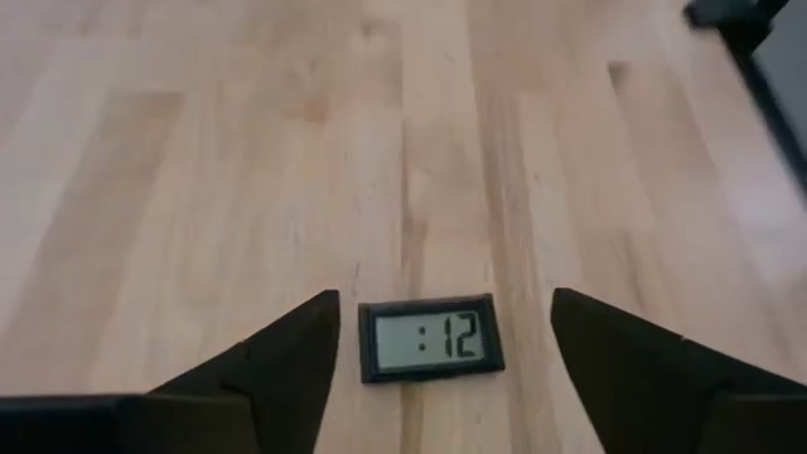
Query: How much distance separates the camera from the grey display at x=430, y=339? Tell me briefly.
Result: I'd say 7.3 inches.
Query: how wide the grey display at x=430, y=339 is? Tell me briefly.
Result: Close to 0.9 inches.
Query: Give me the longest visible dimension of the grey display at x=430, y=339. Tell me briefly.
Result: My estimate is 1.8 inches.
